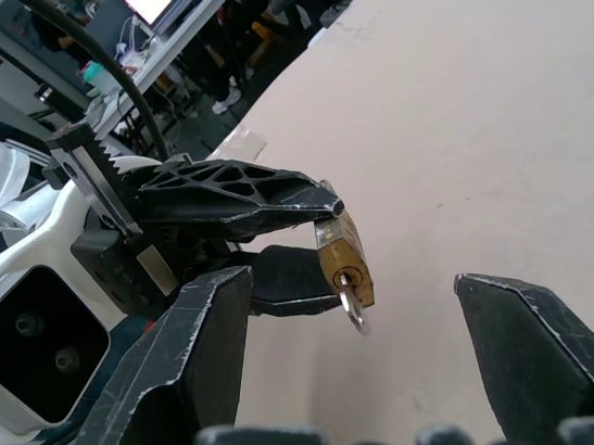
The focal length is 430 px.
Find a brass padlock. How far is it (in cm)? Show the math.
Location: (340, 249)
Opposite edges: (327, 279), (367, 267)
Size in the image = sqrt((367 - 327)^2 + (279 - 267)^2) = 42 px
Actual size ≈ 1.1 cm
Distance from the camera = focal length * actual size / size in the image = 430 * 1.1 / 42 = 11.3 cm
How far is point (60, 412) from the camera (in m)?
0.129
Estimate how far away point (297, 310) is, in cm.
14.0
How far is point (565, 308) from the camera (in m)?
0.073
